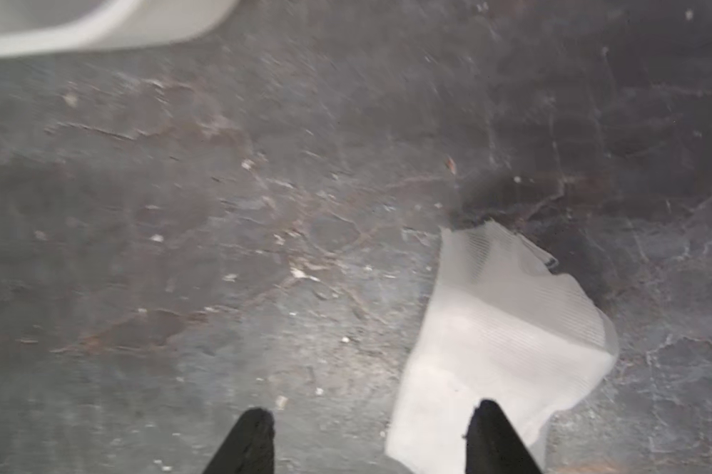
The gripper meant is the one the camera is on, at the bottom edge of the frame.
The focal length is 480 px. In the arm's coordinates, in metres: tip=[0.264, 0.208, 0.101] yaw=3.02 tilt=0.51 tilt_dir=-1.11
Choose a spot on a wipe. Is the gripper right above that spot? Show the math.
Wipe: at (499, 351)
Where the gripper would land: (419, 340)
Error right in the image ≈ 0.024 m
Error up in the image ≈ 0.000 m
Image right, in the arm's axes = (cos(yaw), sin(yaw)) = (cos(3.02), sin(3.02)) = (-0.993, 0.121)
Image up, in the arm's axes = (-sin(yaw), cos(yaw)) = (-0.121, -0.993)
Move = error right * image right + error up * image up = 0.024 * (-0.993, 0.121) + 0.000 * (-0.121, -0.993) = (-0.024, 0.003) m
Target = tip + move = (0.264, 0.208) + (-0.024, 0.003) = (0.240, 0.211) m
Distance to move = sqrt((-0.024)^2 + 0.003^2) = 0.024 m
Lined up (within 0.02 m)? 0.024 >= 0.02, so no
